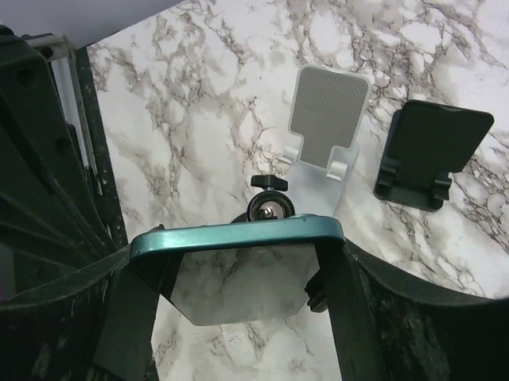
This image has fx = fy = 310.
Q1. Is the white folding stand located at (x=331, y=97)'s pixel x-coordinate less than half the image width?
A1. no

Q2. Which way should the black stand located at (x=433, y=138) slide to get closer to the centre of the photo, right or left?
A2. left

